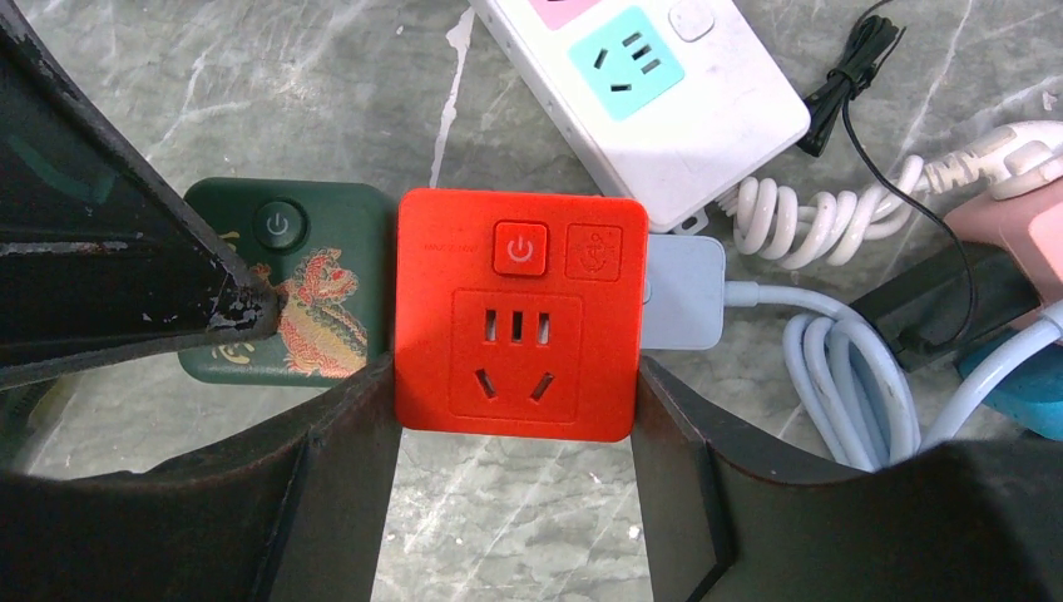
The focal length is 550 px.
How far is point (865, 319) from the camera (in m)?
0.213
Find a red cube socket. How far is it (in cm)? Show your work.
Pixel: (522, 262)
Endpoints: (396, 307), (639, 321)
Apparent size = √((639 - 396)² + (321 - 307)²) = 243 px
Real size ≈ 5.8 cm
Depth = focal length · real size / apparent size = 550 · 5.8 / 243 = 13.1 cm
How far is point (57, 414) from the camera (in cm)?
22.6
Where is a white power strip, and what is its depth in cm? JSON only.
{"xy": [651, 74], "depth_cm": 20.5}
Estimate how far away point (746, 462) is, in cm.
7.4
